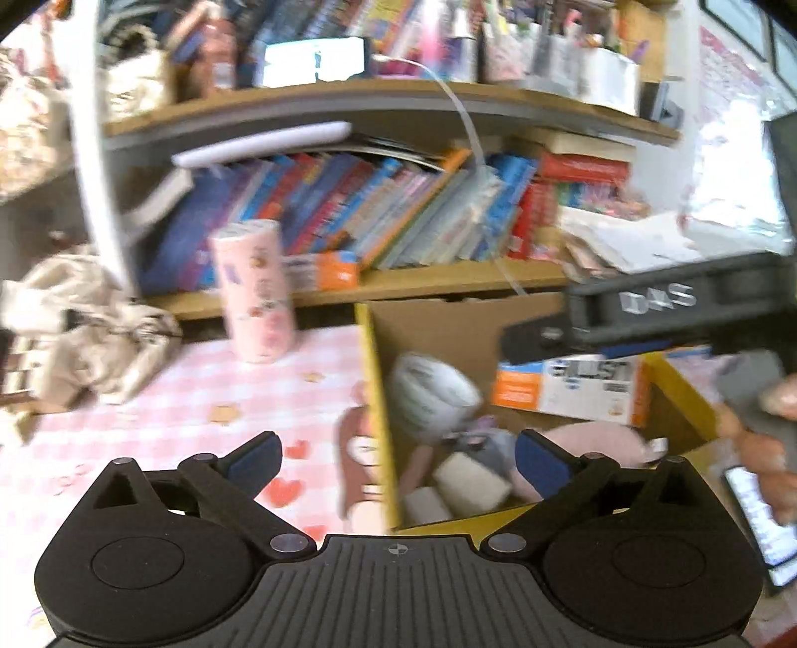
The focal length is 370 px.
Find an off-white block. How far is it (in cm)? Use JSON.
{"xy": [471, 489], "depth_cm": 25.1}
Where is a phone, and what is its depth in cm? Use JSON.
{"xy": [317, 59], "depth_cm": 37.2}
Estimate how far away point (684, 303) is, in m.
0.084
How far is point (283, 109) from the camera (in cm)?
44.3
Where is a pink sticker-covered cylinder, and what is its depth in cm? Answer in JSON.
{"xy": [247, 255], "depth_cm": 37.1}
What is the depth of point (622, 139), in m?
0.560
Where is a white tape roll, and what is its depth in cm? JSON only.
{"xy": [430, 395], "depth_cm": 29.7}
